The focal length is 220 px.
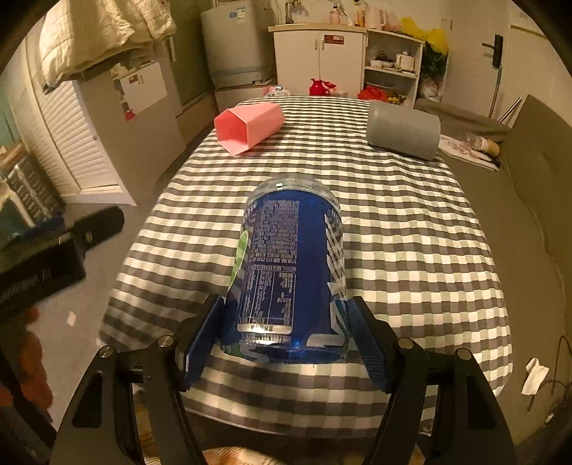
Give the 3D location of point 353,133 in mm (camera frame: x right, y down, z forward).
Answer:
(108, -171, 311)

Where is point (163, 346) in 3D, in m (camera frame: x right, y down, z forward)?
(-0.045, 0.039, 0.065)

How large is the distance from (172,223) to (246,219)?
13.3 centimetres

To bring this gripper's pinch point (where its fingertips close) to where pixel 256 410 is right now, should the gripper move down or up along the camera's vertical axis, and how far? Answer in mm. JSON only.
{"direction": "down", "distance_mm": 73}

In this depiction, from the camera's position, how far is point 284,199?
12.2 centimetres

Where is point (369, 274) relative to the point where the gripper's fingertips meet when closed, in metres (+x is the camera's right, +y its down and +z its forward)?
(0.065, -0.009, 0.036)

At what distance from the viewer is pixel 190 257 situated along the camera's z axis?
0.188 m

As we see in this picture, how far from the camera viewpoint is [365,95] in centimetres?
135.3

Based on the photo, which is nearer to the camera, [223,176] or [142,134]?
[223,176]

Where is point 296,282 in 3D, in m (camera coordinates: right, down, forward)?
(0.004, 0.017, 0.091)

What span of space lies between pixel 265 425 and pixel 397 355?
0.330 ft

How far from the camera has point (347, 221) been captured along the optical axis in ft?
0.661

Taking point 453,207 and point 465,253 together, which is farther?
point 453,207

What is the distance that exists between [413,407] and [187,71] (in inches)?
76.04

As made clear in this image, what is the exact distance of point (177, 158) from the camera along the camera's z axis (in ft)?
4.340

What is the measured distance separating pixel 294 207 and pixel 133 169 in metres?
1.254

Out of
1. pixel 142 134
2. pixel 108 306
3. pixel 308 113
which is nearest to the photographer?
pixel 108 306

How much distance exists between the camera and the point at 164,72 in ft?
3.186

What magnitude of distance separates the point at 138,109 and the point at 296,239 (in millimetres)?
1345

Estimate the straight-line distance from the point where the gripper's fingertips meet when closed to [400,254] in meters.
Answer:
0.111

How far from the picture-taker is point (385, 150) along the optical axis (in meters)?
0.276

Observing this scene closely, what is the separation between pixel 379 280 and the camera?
0.529ft

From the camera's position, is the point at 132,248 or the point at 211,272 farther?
the point at 132,248

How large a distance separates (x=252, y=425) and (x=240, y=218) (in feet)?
0.589

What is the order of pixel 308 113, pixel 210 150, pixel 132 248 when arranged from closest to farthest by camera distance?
1. pixel 132 248
2. pixel 210 150
3. pixel 308 113

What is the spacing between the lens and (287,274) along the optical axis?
0.093 metres

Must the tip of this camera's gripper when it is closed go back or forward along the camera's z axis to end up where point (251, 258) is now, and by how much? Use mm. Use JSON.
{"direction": "back", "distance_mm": 27}
